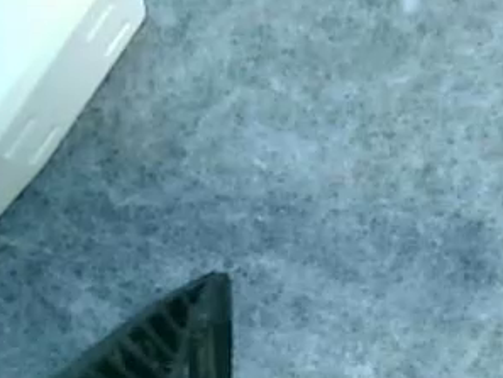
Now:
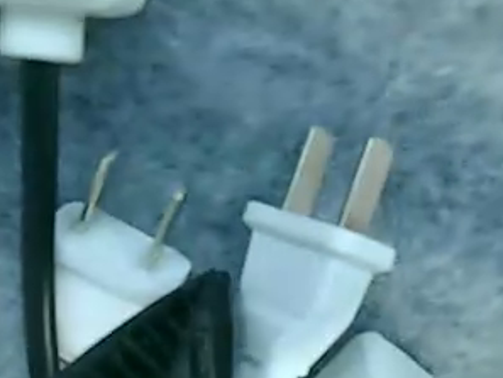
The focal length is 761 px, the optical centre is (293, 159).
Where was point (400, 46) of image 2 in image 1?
out of view
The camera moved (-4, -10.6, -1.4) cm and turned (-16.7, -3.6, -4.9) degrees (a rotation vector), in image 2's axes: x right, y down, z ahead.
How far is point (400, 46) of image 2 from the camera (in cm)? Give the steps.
Same point in image 1: out of view, so can't triangulate
Depth ≈ 12.4 cm
